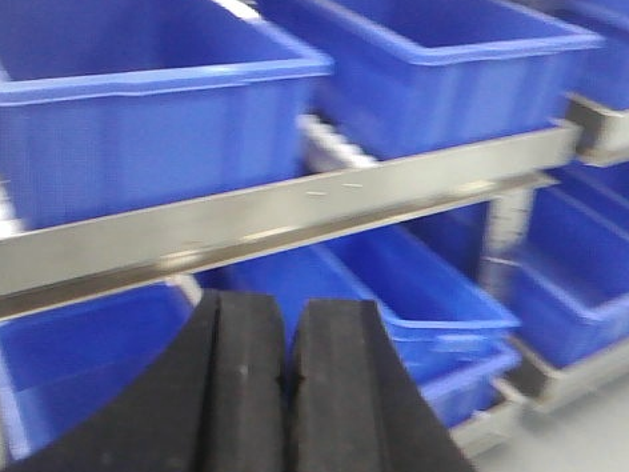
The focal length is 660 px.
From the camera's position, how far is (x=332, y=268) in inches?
47.48

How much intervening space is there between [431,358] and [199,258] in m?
0.64

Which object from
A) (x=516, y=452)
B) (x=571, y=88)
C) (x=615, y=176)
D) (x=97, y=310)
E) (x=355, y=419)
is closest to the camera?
(x=355, y=419)

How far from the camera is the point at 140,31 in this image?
1070 mm

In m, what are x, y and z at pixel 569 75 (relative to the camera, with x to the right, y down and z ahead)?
(0.388, -0.246, 1.022)

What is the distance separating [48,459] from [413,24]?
1207 mm

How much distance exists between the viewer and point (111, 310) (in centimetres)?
132.9

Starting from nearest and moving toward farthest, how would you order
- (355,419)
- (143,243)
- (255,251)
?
(355,419)
(143,243)
(255,251)

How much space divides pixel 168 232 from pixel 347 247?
60.0cm

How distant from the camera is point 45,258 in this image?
2.099 feet

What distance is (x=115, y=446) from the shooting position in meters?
0.07

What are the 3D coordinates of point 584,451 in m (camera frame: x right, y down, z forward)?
(0.606, 0.483, 1.570)

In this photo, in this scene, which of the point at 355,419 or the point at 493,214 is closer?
the point at 355,419

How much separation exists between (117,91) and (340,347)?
1.891 feet

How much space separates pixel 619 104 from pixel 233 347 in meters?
1.17

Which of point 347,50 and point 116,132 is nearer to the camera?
point 116,132

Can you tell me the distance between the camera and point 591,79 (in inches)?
45.63

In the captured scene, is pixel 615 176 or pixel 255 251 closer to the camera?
pixel 255 251

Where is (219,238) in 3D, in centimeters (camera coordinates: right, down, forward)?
(-11.2, 0.2, 76.9)

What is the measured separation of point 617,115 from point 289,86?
0.64 metres

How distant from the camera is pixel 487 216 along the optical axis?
1208mm

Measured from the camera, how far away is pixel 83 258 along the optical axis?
26.04 inches

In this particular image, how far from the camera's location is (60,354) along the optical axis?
1331 millimetres
